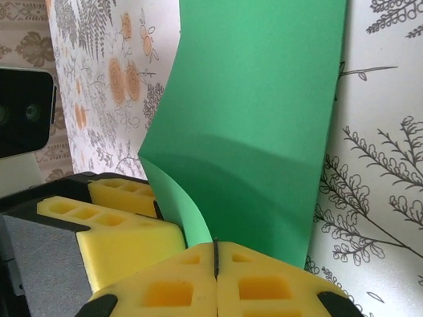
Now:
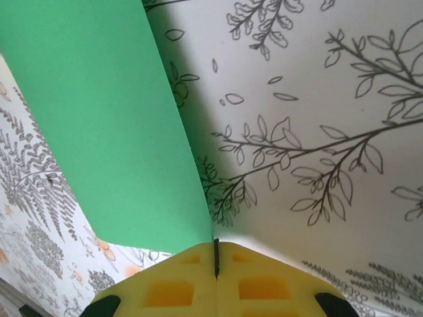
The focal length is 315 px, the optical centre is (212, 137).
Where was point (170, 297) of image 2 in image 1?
moved
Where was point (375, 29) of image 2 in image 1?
out of view
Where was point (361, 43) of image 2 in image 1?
out of view
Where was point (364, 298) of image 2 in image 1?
out of view
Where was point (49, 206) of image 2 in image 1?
hidden
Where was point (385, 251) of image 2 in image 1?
out of view
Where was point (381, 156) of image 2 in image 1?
out of view
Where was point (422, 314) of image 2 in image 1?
out of view
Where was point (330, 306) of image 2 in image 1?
on the gripper
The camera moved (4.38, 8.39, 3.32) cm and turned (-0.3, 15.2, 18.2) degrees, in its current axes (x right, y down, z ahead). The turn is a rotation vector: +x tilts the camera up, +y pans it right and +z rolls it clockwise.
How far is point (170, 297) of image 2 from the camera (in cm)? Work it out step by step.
In image 1: it moved, so can't triangulate
Depth ≈ 7.2 cm
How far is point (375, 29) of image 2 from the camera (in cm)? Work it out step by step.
In image 1: out of view, so can't triangulate
Depth ≈ 5.6 cm
